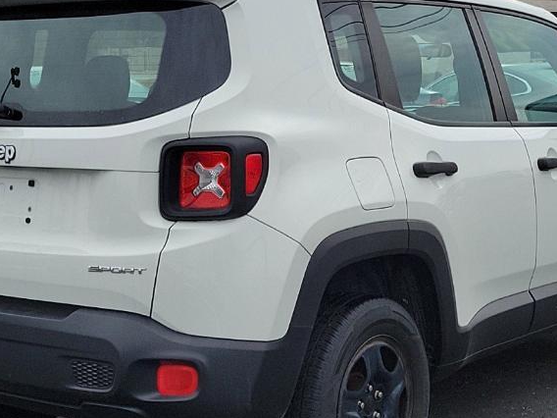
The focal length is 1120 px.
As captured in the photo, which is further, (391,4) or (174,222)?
(391,4)

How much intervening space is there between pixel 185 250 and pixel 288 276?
324 mm

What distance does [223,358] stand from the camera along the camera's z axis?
3294 millimetres

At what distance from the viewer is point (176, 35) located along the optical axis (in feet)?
11.3

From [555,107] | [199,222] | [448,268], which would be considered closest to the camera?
[199,222]

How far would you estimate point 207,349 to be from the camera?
329 cm

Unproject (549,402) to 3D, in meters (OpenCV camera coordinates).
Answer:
(1.25, 0.89, 5.16)

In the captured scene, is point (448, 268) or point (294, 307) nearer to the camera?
point (294, 307)

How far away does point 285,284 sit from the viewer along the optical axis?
335 cm

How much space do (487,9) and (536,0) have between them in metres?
54.3

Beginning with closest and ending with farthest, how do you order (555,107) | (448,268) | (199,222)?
(199,222)
(448,268)
(555,107)

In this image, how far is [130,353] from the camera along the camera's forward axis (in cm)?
327

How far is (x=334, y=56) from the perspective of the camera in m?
3.74

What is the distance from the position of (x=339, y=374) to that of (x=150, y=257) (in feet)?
2.47

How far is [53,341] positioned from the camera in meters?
3.36

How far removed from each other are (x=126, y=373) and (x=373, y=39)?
149 cm

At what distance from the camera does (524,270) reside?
14.8 feet

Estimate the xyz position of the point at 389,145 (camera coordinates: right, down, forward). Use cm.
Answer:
(38, -21, 381)

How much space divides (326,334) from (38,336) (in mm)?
900

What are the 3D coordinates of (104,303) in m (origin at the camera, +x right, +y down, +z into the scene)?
(-0.52, 0.28, 3.35)

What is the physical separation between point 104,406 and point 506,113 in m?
2.13

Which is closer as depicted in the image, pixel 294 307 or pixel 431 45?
pixel 294 307

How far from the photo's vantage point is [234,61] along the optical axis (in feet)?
11.2
